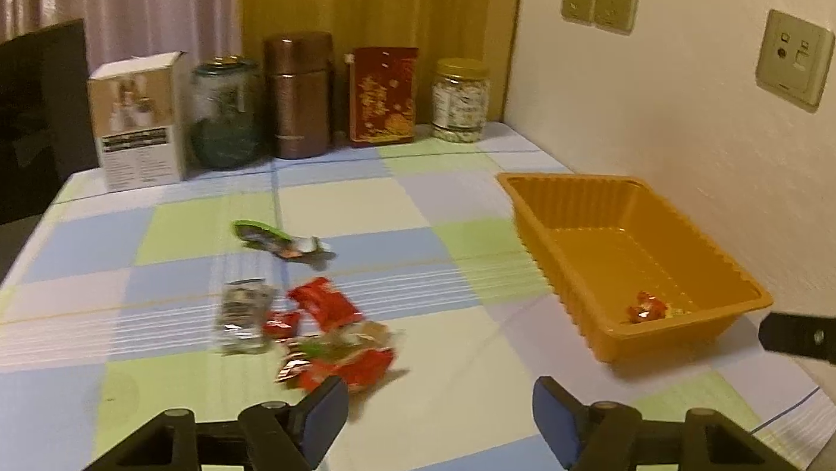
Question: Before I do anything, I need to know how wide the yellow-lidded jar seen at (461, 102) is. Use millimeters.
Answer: 100 mm.

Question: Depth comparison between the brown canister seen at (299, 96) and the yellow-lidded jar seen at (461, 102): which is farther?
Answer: The yellow-lidded jar.

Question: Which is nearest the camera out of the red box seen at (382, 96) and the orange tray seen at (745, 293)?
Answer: The orange tray.

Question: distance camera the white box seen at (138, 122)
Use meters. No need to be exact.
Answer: 0.50 m.

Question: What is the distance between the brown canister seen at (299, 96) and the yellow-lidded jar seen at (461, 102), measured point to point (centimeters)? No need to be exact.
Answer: 27 cm.

